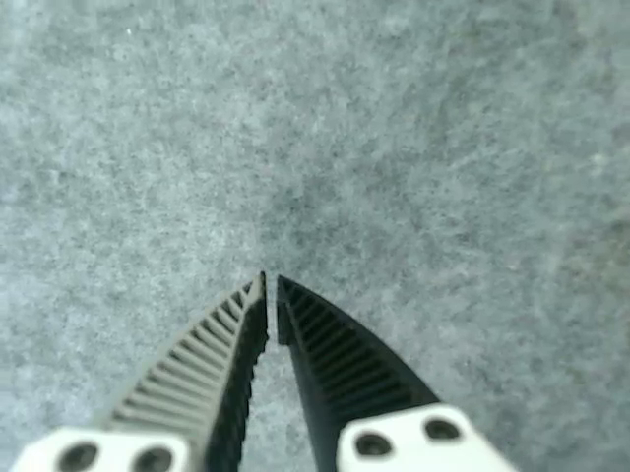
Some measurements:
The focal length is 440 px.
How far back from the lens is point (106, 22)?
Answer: I'd estimate 11.3 cm.
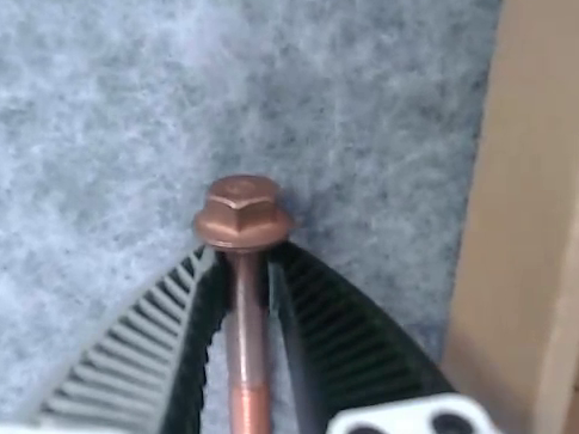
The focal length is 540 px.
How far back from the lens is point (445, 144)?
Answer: I'd estimate 11.8 cm.
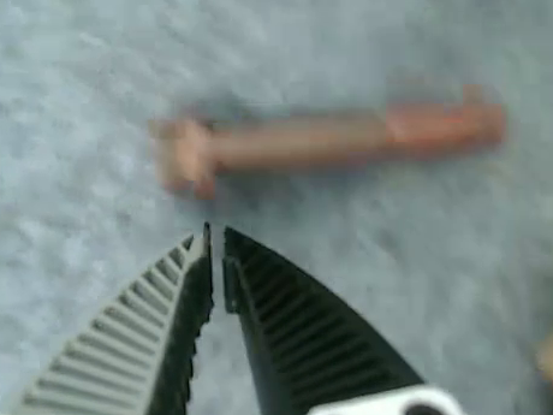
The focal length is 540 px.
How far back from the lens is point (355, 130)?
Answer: I'd estimate 11.6 cm.
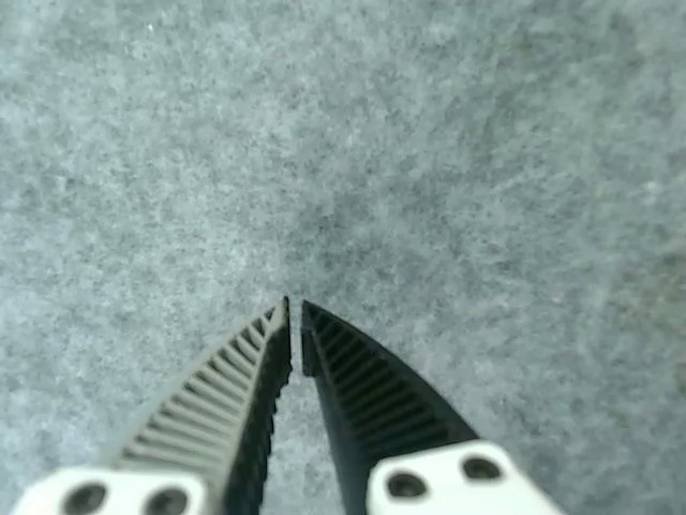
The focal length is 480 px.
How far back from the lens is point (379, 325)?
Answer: I'd estimate 13.3 cm.
